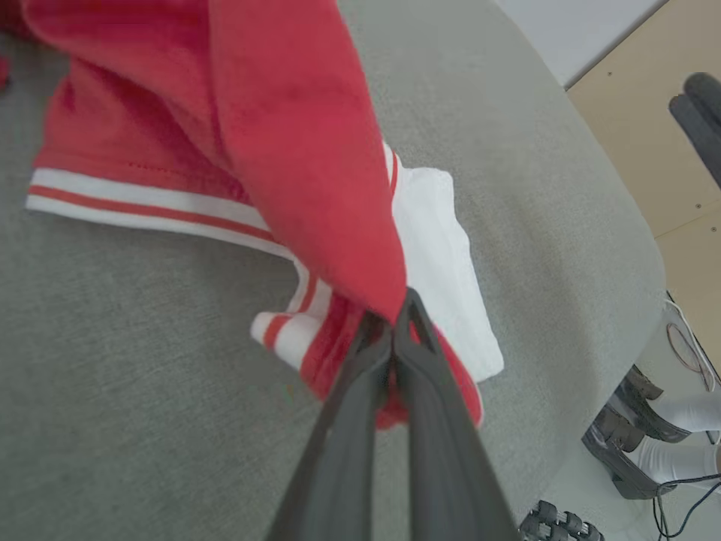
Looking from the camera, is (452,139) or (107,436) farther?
(452,139)

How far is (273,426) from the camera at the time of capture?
5.65 inches

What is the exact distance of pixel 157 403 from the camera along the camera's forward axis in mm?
128

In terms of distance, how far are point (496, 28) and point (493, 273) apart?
0.40 metres

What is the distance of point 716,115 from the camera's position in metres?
0.12

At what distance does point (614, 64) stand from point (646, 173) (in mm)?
332

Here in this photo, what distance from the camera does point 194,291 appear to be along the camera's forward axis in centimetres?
14.5

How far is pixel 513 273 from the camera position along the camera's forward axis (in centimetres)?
25.0

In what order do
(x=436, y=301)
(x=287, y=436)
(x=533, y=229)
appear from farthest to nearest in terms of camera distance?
1. (x=533, y=229)
2. (x=436, y=301)
3. (x=287, y=436)

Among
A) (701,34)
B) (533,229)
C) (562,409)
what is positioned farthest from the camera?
(701,34)

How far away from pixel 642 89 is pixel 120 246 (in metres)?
1.29

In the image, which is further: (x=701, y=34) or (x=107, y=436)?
(x=701, y=34)

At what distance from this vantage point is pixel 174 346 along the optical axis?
0.445 feet

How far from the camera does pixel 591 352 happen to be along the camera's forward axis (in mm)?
270

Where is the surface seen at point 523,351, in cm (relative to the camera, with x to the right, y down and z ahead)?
(10.5, 5.2, 22.8)

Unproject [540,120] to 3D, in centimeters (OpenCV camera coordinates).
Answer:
(19.8, -16.6, 38.2)

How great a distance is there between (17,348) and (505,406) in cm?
21.6

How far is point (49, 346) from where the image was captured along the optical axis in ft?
0.39

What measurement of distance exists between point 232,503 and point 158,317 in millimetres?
71

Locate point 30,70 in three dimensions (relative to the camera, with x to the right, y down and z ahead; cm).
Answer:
(-13.5, -8.2, 14.8)

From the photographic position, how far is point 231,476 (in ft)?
0.43

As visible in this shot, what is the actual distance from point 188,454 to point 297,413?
40 millimetres
